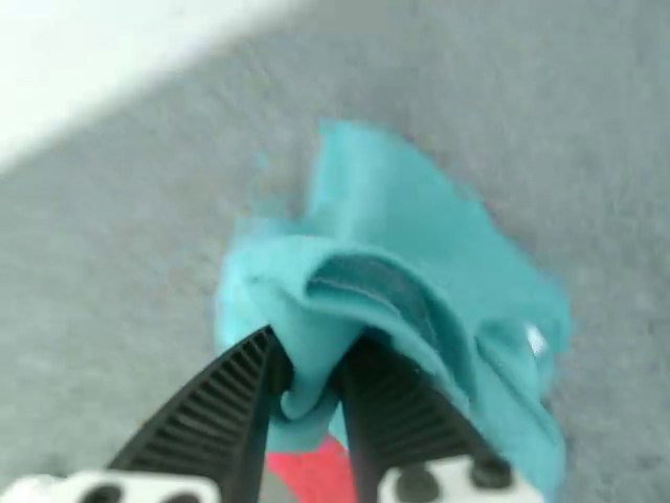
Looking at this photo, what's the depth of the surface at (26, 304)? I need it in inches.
10.5 inches

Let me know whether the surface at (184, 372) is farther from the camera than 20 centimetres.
Yes

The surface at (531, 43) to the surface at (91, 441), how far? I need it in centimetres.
33.3 centimetres

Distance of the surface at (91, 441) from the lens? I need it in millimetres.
255 millimetres

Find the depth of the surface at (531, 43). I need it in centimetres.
28.2 centimetres

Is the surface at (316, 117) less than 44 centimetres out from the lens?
Yes

